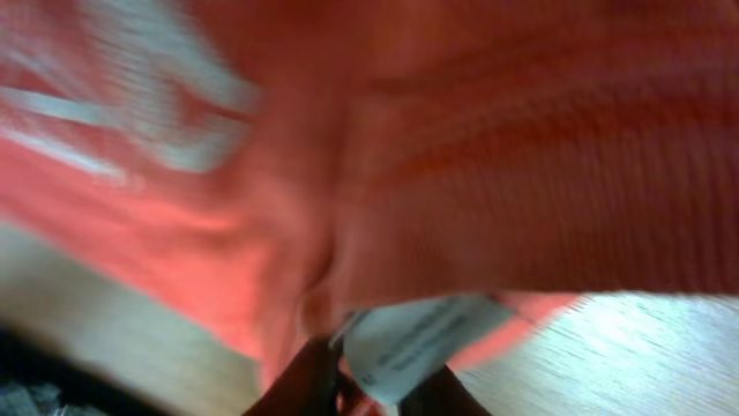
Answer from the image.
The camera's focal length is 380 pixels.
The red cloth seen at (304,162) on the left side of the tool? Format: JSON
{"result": true}

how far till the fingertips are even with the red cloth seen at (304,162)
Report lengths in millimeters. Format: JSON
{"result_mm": 73}

